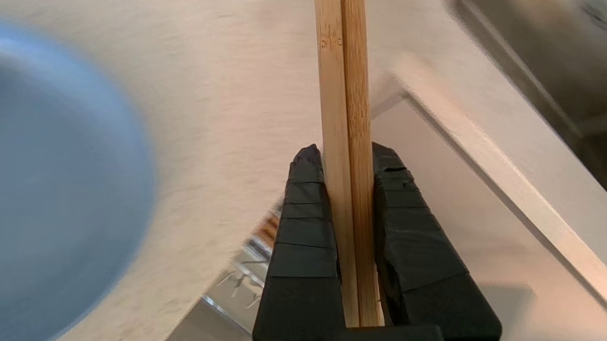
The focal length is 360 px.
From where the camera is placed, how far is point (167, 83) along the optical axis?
27.7 centimetres

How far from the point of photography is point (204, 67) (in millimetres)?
291

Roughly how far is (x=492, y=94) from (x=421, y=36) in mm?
114

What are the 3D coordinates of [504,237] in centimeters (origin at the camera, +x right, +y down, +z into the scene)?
(30.4, 10.1, 52.9)

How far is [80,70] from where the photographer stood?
0.241m

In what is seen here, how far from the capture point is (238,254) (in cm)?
26.5

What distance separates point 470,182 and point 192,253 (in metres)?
0.392

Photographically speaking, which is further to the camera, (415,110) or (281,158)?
(415,110)

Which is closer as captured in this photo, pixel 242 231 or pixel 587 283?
pixel 242 231

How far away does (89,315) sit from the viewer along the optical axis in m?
0.222

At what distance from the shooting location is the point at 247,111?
29.6 cm

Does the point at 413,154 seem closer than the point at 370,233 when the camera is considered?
No

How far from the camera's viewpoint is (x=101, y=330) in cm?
22.3

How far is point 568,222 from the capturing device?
0.421 meters

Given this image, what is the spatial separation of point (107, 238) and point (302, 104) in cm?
18.2

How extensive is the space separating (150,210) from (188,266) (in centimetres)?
4.7

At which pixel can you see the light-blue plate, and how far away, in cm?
(34, 201), 22.7 cm

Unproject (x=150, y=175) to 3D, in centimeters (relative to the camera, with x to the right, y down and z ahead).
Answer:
(-10.7, 0.3, 25.4)
